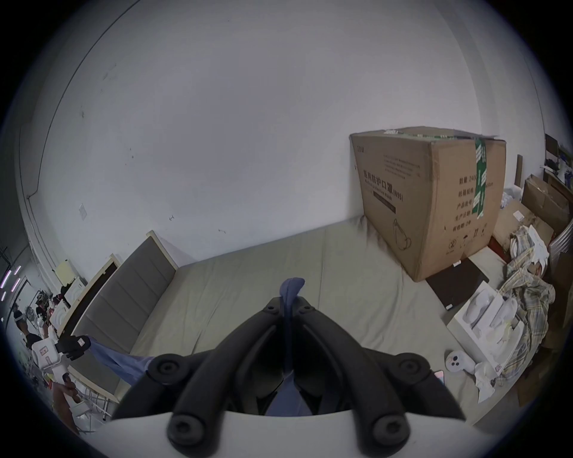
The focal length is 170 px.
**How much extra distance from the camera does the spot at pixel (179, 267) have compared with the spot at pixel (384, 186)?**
approx. 59.0 cm

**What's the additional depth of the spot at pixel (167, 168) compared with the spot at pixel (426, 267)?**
approx. 39.3 cm

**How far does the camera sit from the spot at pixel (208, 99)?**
approx. 67.5 cm

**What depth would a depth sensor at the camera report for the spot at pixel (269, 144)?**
approx. 82.2 cm

